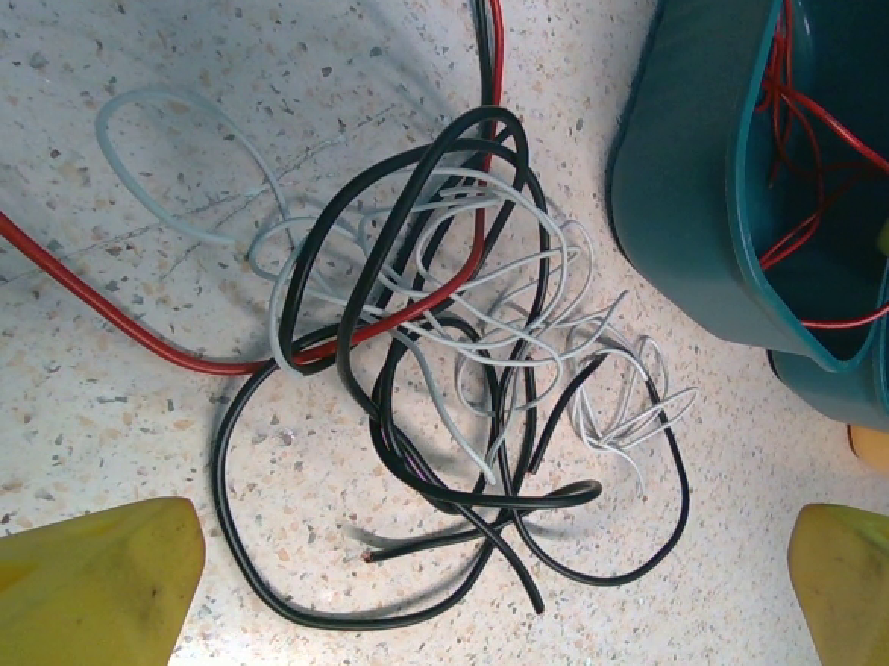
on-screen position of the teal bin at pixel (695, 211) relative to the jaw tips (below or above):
above
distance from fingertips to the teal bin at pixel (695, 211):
0.16 m
